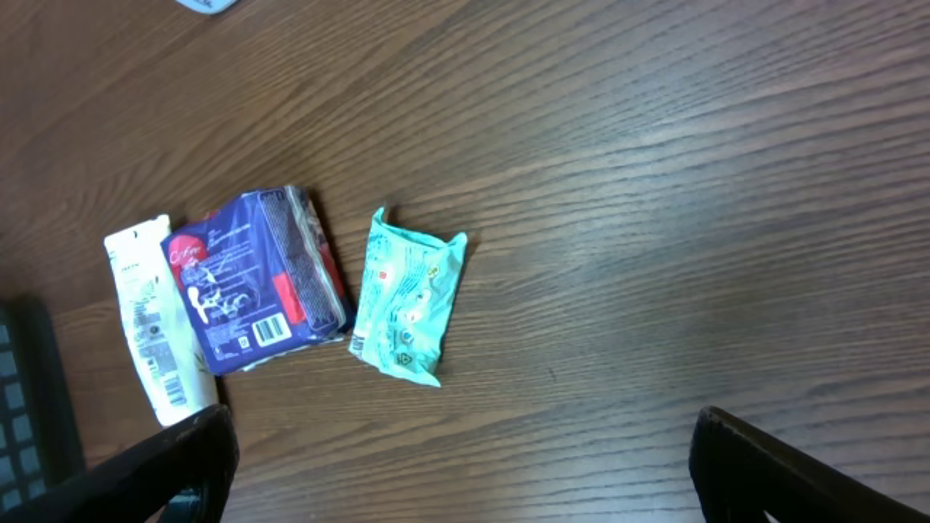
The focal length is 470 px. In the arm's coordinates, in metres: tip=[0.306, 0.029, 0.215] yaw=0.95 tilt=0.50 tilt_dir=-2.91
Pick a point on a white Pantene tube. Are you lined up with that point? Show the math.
White Pantene tube: at (179, 384)
Going straight down, the gripper lands at: (598, 280)
Offset right in the picture ≈ -0.352 m
Offset up in the picture ≈ -0.111 m
Picture right, in the arm's axes = (cos(yaw), sin(yaw)) = (cos(0.95), sin(0.95)) = (0.582, 0.813)
Picture up, in the arm's axes = (-sin(yaw), cos(yaw)) = (-0.813, 0.582)
Move = offset right × picture right + offset up × picture up = -0.352 × (0.582, 0.813) + (-0.111) × (-0.813, 0.582) = (-0.115, -0.351) m
Goal = tip + move = (0.306, 0.029) + (-0.115, -0.351) = (0.191, -0.322) m
Length of the move = √((-0.115)² + (-0.351)²) = 0.369 m
Lined up (within 0.02 m)? 0.369 ≥ 0.02, so no
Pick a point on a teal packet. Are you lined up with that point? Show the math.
Teal packet: at (414, 262)
Going straight down, the gripper lands at: (598, 280)
Offset right in the picture ≈ -0.118 m
Offset up in the picture ≈ 0.009 m
Picture right, in the arm's axes = (cos(yaw), sin(yaw)) = (cos(0.95), sin(0.95)) = (0.582, 0.813)
Picture up, in the arm's axes = (-sin(yaw), cos(yaw)) = (-0.813, 0.582)
Move = offset right × picture right + offset up × picture up = -0.118 × (0.582, 0.813) + 0.009 × (-0.813, 0.582) = (-0.076, -0.091) m
Goal = tip + move = (0.306, 0.029) + (-0.076, -0.091) = (0.230, -0.062) m
Length of the move = √((-0.076)² + (-0.091)²) = 0.119 m
Lined up (within 0.02 m)? 0.119 ≥ 0.02, so no
